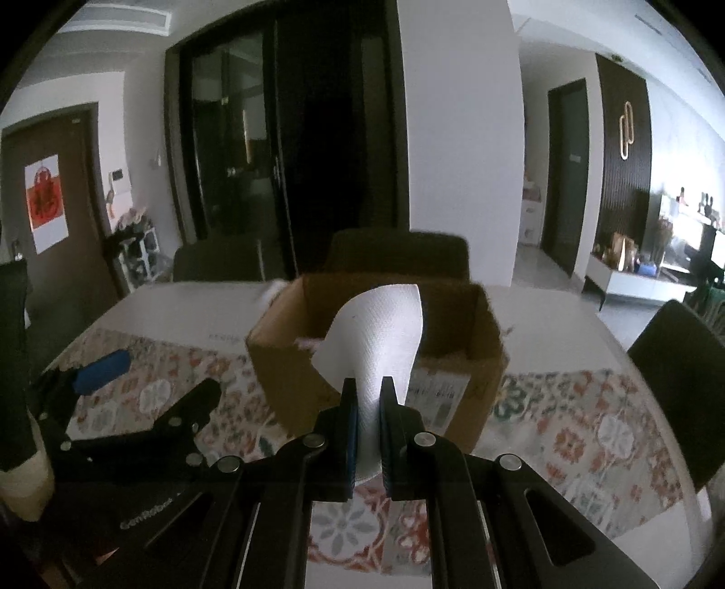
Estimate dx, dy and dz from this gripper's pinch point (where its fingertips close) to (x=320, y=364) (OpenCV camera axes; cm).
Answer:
(-2.4, -1.0, 0.8)

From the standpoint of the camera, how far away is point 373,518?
22.5cm

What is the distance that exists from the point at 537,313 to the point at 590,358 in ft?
0.53

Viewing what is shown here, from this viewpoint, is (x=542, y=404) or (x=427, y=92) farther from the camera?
(x=427, y=92)

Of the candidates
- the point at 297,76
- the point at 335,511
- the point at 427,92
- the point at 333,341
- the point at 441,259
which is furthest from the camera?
the point at 297,76

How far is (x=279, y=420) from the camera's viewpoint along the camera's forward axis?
304mm

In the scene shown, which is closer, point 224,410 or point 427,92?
point 224,410

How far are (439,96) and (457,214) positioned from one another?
621mm

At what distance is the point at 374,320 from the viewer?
134mm

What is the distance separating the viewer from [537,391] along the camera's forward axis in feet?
1.13

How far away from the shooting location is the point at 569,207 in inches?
91.16

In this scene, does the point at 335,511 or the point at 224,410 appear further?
the point at 224,410

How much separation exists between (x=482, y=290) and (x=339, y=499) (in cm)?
28.4

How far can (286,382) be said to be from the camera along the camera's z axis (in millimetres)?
254

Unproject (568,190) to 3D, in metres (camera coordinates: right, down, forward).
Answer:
(2.250, -1.350, 2.290)

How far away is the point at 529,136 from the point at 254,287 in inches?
147.33

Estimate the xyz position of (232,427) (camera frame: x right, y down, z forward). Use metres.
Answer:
(-0.183, 0.156, 0.327)

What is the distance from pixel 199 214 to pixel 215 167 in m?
0.37

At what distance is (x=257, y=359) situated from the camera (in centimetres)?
24.7

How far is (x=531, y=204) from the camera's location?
2839 mm

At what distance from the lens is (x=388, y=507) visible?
235mm

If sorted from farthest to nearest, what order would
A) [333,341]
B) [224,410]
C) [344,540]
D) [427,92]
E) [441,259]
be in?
[427,92], [441,259], [224,410], [344,540], [333,341]

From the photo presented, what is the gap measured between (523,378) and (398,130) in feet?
4.04

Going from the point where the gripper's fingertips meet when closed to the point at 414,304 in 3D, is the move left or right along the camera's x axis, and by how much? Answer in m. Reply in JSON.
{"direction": "right", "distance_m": 0.024}

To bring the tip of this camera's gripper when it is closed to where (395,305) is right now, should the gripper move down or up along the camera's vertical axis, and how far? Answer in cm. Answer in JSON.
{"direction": "up", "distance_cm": 4.0}

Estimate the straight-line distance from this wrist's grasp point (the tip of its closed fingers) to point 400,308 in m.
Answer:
0.04

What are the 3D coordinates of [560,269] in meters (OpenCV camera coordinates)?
(2.127, -0.467, 2.515)
